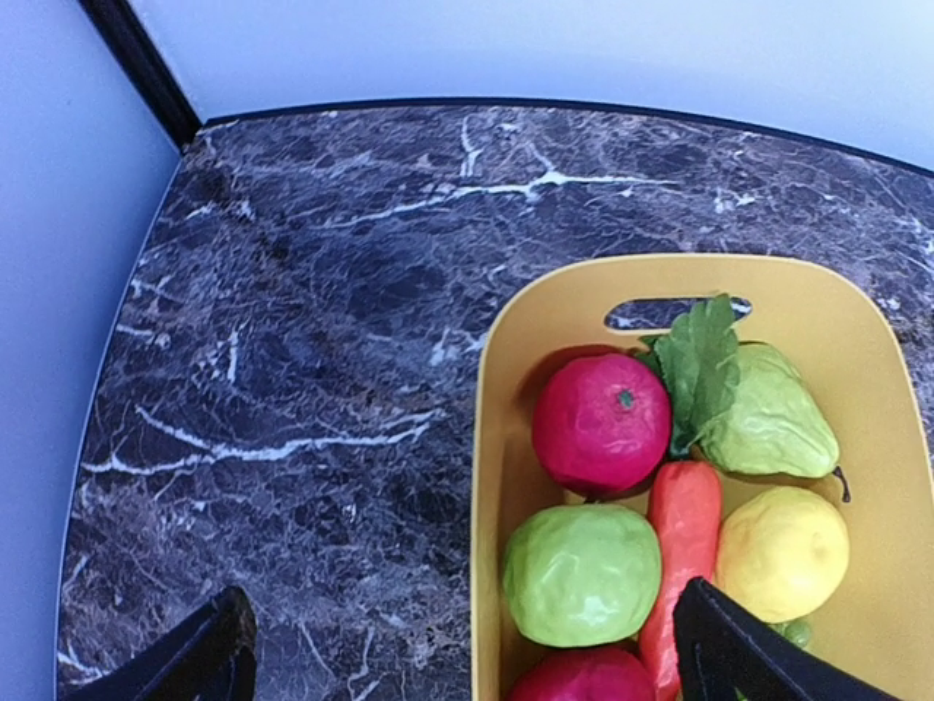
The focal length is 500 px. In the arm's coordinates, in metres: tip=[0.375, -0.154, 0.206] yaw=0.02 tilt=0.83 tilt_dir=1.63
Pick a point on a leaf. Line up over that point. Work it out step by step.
Leaf: pixel (698, 349)
Spot straight below the gripper: (481, 581)
Gap right in the picture ≈ 0.111 m
Gap up in the picture ≈ 0.103 m
Picture right, in the arm's axes = (cos(yaw), sin(yaw)) = (cos(0.02), sin(0.02)) = (1.000, 0.020)
Picture up, in the arm's axes = (-sin(yaw), cos(yaw)) = (-0.020, 1.000)
Move = gap right × picture right + gap up × picture up = 0.111 × (1.000, 0.020) + 0.103 × (-0.020, 1.000) = (0.109, 0.105) m
Goal = tip + move = (0.375, -0.154) + (0.109, 0.105) = (0.484, -0.049) m
Distance to move = √(0.109² + 0.105²) = 0.151 m
Lined up already (within 0.02 m)? 0.151 ≥ 0.02, so no
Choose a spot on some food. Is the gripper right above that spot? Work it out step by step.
Food: pixel (581, 577)
Spot straight below the gripper: (481, 581)
Gap right in the picture ≈ 0.044 m
Gap up in the picture ≈ 0.002 m
Picture right, in the arm's axes = (cos(yaw), sin(yaw)) = (cos(0.02), sin(0.02)) = (1.000, 0.020)
Picture up, in the arm's axes = (-sin(yaw), cos(yaw)) = (-0.020, 1.000)
Move = gap right × picture right + gap up × picture up = 0.044 × (1.000, 0.020) + 0.002 × (-0.020, 1.000) = (0.044, 0.003) m
Goal = tip + move = (0.375, -0.154) + (0.044, 0.003) = (0.419, -0.151) m
Distance to move = √(0.044² + 0.003²) = 0.044 m
Lined up (within 0.02 m)? 0.044 ≥ 0.02, so no
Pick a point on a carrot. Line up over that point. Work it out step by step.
Carrot: pixel (686, 500)
Spot straight below the gripper: (481, 581)
Gap right in the picture ≈ 0.108 m
Gap up in the picture ≈ 0.034 m
Picture right, in the arm's axes = (cos(yaw), sin(yaw)) = (cos(0.02), sin(0.02)) = (1.000, 0.020)
Picture up, in the arm's axes = (-sin(yaw), cos(yaw)) = (-0.020, 1.000)
Move = gap right × picture right + gap up × picture up = 0.108 × (1.000, 0.020) + 0.034 × (-0.020, 1.000) = (0.107, 0.036) m
Goal = tip + move = (0.375, -0.154) + (0.107, 0.036) = (0.482, -0.118) m
Distance to move = √(0.107² + 0.036²) = 0.113 m
Lined up already (within 0.02 m)? 0.113 ≥ 0.02, so no
